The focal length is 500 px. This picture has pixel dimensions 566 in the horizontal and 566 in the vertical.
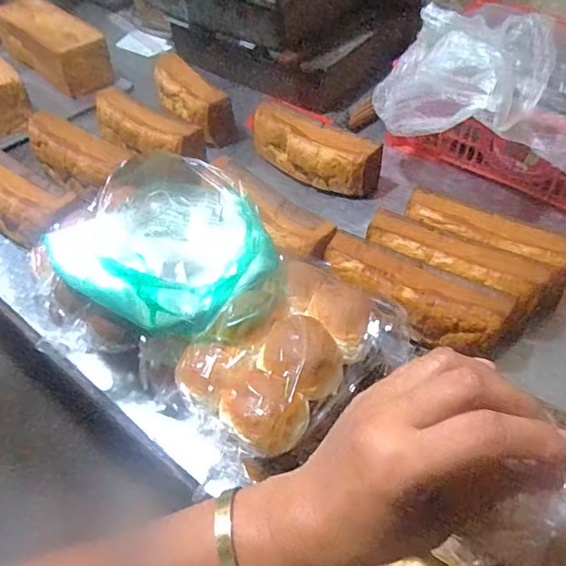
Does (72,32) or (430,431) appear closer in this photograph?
(430,431)

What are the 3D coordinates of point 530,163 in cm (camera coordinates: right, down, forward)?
(36.9, -17.8, 75.0)

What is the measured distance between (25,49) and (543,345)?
1.049 metres

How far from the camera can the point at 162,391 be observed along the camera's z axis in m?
0.521

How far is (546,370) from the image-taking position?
22.88 inches

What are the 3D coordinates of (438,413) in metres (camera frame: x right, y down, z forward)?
(0.065, 0.054, 0.210)

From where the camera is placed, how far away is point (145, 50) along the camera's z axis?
1.109m

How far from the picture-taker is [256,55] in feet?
3.024

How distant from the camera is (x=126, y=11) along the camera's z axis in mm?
1173

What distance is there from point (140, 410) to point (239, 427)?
7.64 inches

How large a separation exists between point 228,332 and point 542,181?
0.561m

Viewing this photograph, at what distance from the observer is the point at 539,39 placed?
0.659m

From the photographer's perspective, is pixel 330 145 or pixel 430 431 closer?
pixel 430 431

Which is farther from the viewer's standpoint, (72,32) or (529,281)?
(72,32)

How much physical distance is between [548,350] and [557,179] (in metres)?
0.284

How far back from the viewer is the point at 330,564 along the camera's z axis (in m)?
0.229

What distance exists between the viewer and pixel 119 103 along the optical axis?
0.808 meters

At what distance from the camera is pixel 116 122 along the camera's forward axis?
2.620 ft

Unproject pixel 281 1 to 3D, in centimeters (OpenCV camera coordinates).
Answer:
(-0.3, -44.4, 79.3)

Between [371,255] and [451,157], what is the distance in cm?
32.6

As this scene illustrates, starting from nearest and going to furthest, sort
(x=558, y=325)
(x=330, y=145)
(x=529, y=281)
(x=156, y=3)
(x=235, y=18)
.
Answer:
(x=529, y=281), (x=558, y=325), (x=330, y=145), (x=235, y=18), (x=156, y=3)

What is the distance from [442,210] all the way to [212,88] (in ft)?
1.491

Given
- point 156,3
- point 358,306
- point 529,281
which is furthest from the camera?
point 156,3
